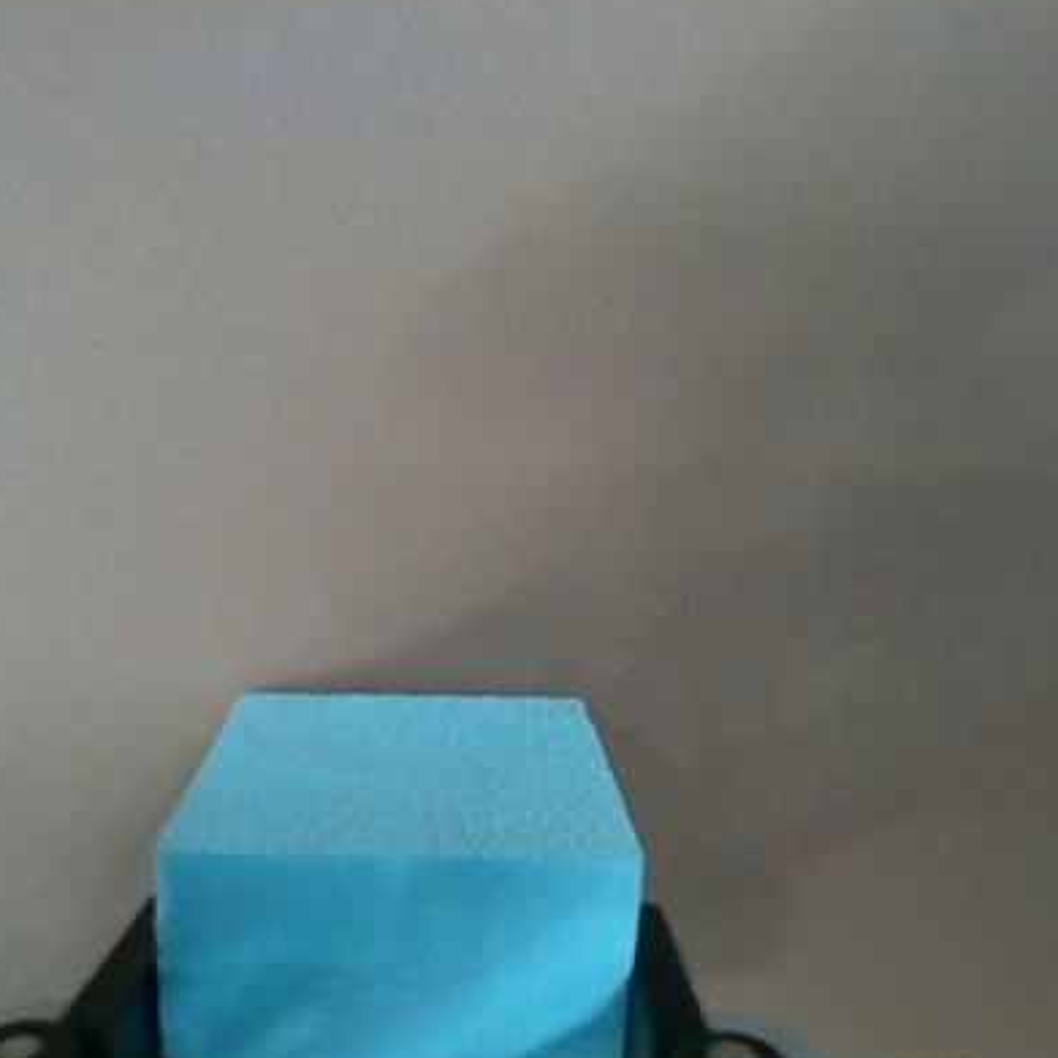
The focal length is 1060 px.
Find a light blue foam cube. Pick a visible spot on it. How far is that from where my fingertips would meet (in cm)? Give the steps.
Where the fingertips would meet: at (403, 981), depth ≈ 16.4 cm
Light blue foam cube: at (402, 872), depth ≈ 12.5 cm
Forward = object depth − fingertip depth = 12.5 − 16.4 = -3.9 cm
Right of the fingertips ≈ 0.2 cm
Down from the fingertips ≈ -2.8 cm
Straight-line distance = √(forward² + right² + down²) = √((-3.9)² + 0.2² + (-2.8)²) = 4.8 cm
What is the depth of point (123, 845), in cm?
18.1
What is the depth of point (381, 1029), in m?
0.128
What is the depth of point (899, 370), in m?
0.172
